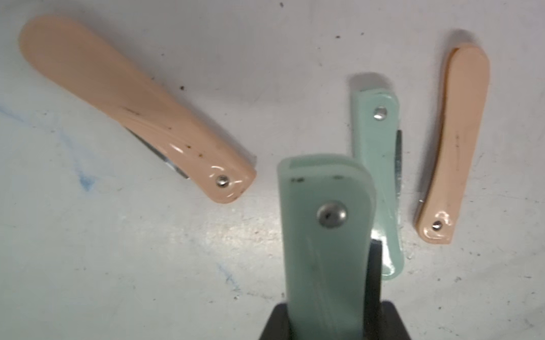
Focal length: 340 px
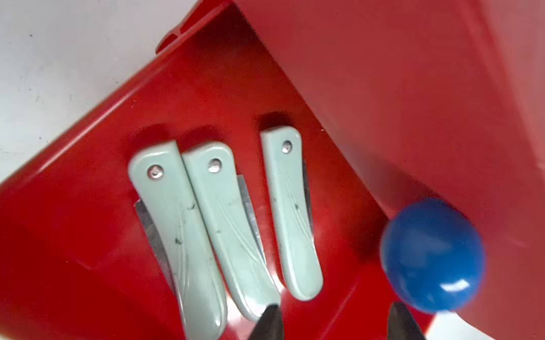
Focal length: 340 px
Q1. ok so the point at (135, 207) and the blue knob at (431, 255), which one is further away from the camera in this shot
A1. point at (135, 207)

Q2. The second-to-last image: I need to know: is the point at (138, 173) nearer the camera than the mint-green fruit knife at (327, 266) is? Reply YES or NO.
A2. NO

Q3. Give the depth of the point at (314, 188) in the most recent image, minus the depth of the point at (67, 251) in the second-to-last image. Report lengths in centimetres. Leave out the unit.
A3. 3.2

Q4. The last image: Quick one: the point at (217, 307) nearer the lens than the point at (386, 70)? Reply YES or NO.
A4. NO

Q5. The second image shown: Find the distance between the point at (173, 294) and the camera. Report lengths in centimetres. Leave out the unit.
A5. 17.9

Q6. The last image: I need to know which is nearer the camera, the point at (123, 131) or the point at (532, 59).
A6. point at (532, 59)

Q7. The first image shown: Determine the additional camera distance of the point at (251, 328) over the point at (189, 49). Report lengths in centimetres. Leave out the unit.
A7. 5.3

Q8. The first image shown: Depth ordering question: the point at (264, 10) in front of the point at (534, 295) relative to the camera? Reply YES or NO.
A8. YES

